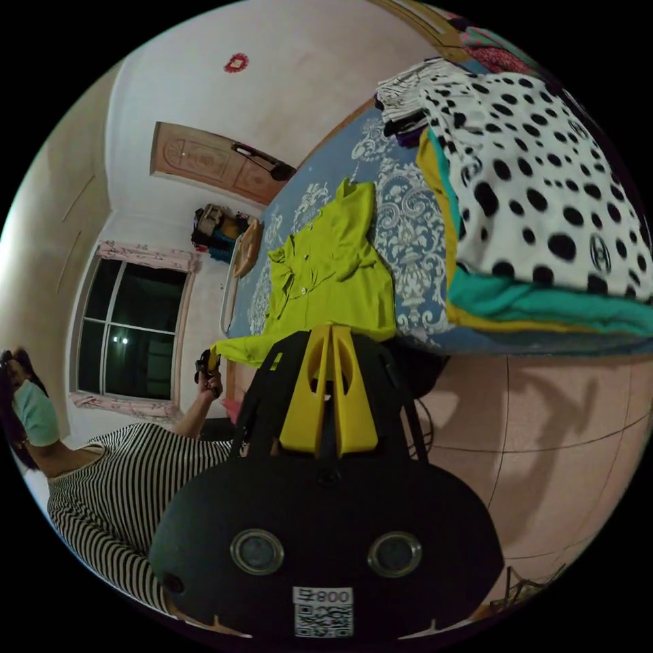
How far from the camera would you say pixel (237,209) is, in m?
About 3.322 m
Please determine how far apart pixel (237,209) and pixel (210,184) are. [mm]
About 822 mm
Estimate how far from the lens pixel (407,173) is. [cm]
About 43.0 cm
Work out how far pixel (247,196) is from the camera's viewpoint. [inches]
About 122.5 in
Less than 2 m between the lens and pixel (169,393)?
No
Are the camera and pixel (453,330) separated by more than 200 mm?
Yes
